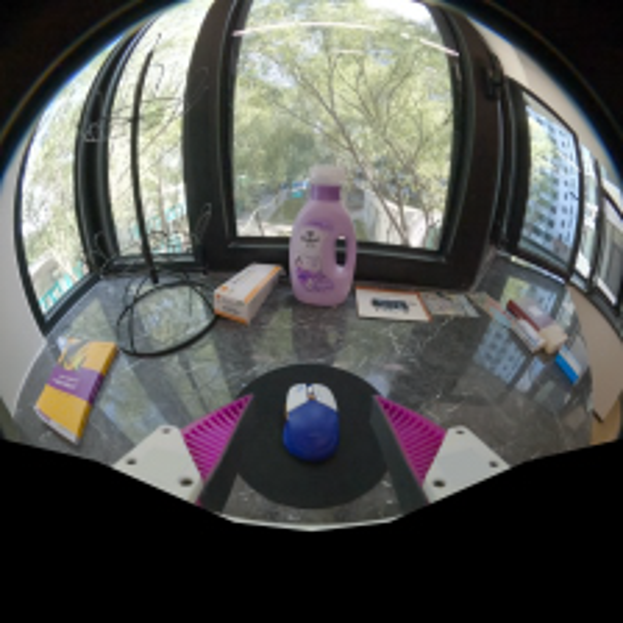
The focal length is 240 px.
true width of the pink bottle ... 113 mm
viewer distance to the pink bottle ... 466 mm
